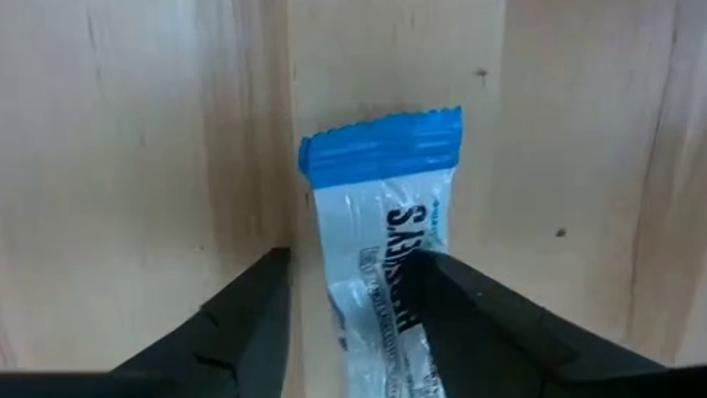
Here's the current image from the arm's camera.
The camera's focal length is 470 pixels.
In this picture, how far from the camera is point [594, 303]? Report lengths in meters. About 0.122 m.
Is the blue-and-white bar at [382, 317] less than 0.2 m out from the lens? Yep.
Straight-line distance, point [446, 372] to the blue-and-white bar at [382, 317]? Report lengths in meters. That's roughly 0.017 m.
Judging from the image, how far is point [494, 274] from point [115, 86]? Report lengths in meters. Around 0.095 m, point to point.
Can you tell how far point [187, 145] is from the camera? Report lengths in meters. Its depth is about 0.099 m.
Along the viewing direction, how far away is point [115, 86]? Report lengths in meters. It's roughly 0.094 m from the lens.
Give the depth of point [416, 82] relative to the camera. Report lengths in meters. Roughly 0.100 m.
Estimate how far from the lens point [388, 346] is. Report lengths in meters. About 0.102 m from the camera.
